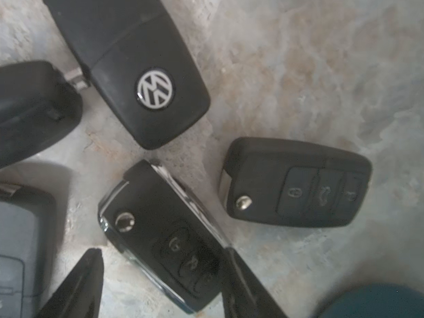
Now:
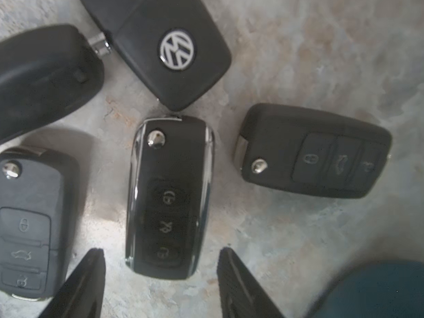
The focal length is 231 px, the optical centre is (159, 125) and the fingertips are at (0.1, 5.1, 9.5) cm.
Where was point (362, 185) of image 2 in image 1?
[346, 214]
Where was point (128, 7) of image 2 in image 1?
[107, 42]
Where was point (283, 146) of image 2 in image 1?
[267, 182]
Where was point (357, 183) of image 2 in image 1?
[340, 213]
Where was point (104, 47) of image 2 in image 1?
[82, 81]
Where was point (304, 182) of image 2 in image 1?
[289, 216]
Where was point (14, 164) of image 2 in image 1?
out of view
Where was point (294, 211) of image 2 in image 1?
[279, 239]
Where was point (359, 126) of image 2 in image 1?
[340, 157]
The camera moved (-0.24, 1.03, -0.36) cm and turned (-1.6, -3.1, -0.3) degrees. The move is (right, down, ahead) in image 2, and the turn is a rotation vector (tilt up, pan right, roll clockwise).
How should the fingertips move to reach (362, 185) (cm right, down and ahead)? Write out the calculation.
In image 1: (346, 214)
Lens distortion: small, but non-square pixels can throw off triangulation
Depth ≈ 10.2 cm
Right of the camera ≈ 9.1 cm
Down from the camera ≈ 2.5 cm
From the fingertips = (right, down, depth) − fingertips = (9.1, 2.5, 10.2) − (0.1, 5.1, 9.5) = (9.0, -2.6, 0.7) cm
Between the fingers? no
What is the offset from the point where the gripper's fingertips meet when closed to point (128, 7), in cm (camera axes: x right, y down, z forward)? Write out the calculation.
In image 1: (107, 42)
Lens distortion: small, but non-square pixels can throw off triangulation
Depth ≈ 8.1 cm
Right of the camera ≈ -1.1 cm
Down from the camera ≈ -3.9 cm
From the fingertips = (right, down, depth) − fingertips = (-1.1, -3.9, 8.1) − (0.1, 5.1, 9.5) = (-1.2, -9.0, -1.4) cm
Between the fingers? no
